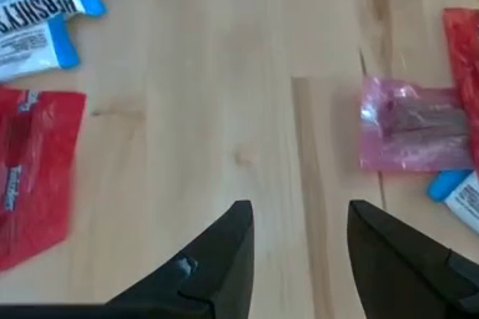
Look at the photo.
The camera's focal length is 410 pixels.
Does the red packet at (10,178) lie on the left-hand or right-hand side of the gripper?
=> left
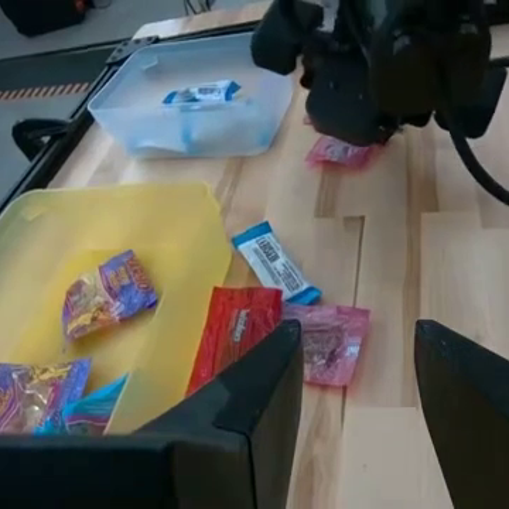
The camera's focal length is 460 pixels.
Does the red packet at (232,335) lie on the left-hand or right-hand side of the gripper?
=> left
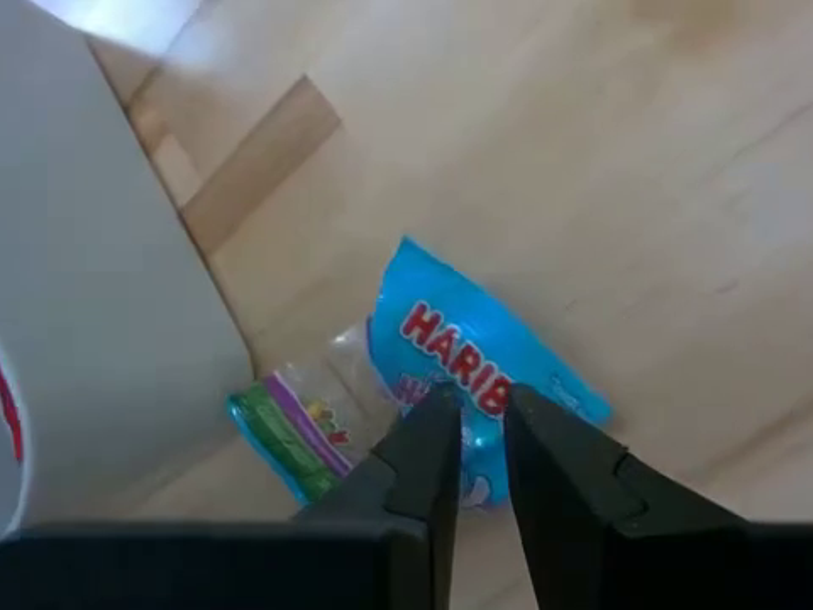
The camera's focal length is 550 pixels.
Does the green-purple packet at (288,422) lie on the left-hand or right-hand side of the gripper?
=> left
